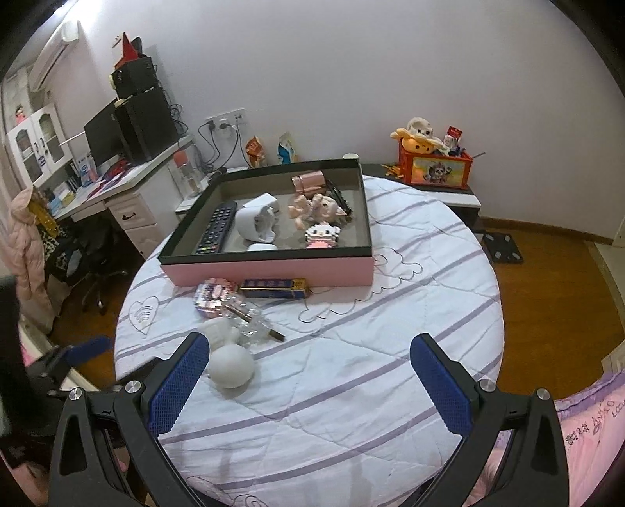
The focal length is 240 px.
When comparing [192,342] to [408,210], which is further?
[408,210]

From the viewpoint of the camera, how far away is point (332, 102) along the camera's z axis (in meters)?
0.96

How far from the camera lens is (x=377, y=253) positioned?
306 mm

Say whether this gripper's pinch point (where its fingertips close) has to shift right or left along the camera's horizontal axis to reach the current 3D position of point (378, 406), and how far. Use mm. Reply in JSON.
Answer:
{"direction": "right", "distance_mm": 61}

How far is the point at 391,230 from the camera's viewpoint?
0.33 meters

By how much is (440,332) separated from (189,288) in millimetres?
326

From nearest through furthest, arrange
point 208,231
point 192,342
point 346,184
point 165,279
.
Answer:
point 192,342
point 165,279
point 208,231
point 346,184

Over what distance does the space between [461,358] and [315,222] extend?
0.832 ft

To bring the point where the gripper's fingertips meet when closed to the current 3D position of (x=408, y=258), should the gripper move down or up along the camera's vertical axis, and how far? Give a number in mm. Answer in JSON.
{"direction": "up", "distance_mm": 48}

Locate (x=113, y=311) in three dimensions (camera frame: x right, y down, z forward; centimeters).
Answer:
(-140.7, 31.4, 130.3)

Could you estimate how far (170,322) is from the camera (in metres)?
0.28

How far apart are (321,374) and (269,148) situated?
49.63 inches

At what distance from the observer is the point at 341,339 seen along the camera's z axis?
235 millimetres

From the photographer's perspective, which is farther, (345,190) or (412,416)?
(345,190)

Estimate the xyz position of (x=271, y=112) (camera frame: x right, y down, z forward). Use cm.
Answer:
(-18.6, -79.3, 104.2)

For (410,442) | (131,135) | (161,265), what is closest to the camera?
(410,442)

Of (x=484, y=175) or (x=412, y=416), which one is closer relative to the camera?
(x=412, y=416)

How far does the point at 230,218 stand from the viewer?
0.39m

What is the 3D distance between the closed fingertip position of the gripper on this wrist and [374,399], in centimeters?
11.5

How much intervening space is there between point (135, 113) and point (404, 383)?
137.0cm

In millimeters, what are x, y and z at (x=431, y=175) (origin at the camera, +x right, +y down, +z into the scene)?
(551, -412, 917)

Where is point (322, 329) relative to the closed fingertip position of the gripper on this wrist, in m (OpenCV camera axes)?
(0.014, 0.029, 0.118)

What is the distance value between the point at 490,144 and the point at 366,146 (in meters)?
0.73

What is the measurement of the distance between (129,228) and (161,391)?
52.29 inches

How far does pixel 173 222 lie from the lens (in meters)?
1.11

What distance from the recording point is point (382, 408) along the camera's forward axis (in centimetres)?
18.0

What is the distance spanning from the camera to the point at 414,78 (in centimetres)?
78.2
